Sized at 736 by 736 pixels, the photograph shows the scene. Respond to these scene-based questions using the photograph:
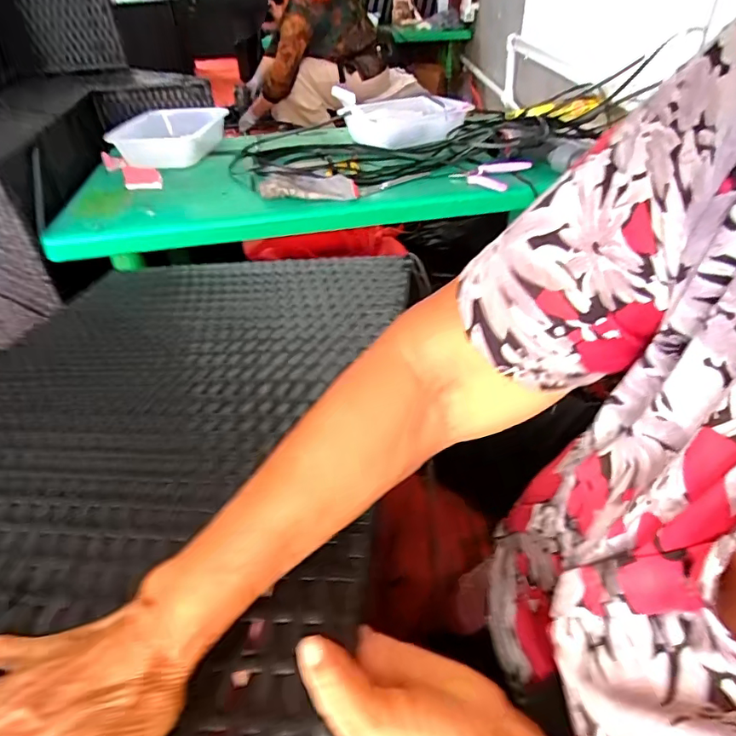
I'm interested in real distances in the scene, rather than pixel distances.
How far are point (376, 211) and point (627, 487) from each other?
0.743 metres

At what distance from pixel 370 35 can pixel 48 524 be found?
8.294 ft

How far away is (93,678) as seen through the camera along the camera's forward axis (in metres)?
0.248

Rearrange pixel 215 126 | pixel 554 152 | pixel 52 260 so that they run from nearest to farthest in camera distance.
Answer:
pixel 52 260 < pixel 554 152 < pixel 215 126

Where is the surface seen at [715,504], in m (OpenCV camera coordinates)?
(0.130, 0.051, 0.188)

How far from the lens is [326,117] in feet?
7.999

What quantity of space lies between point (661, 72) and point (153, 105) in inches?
45.05

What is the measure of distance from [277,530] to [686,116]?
267mm

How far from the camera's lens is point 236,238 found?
91.5 cm

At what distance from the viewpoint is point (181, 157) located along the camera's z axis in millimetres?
1102

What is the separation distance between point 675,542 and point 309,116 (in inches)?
98.77

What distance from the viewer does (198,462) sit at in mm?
418

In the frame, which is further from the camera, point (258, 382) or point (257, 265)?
point (257, 265)

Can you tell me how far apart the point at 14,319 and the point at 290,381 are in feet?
2.928

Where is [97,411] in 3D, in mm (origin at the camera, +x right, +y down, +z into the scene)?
(-269, 44, 502)

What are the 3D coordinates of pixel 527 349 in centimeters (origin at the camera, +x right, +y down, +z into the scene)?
(8.2, -0.9, 25.9)

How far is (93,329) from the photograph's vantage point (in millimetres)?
660

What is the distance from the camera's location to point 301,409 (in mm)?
468

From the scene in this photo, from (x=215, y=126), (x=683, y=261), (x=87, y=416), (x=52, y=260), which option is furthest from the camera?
(x=215, y=126)

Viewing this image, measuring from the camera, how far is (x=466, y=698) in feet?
0.823

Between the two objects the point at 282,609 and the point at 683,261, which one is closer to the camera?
the point at 683,261

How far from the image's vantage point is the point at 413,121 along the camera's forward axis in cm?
118.8
